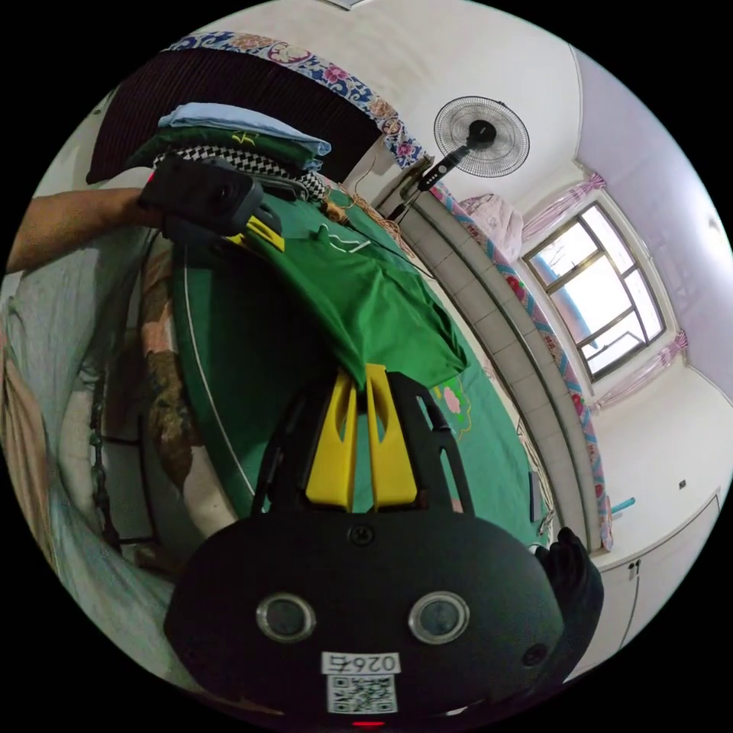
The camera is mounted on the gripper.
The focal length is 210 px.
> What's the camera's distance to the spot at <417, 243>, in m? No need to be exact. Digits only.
1.5
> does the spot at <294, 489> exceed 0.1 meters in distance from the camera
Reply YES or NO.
NO.
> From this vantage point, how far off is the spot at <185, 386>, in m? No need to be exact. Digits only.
0.2
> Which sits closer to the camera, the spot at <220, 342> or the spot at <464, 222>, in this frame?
spot at <220, 342>
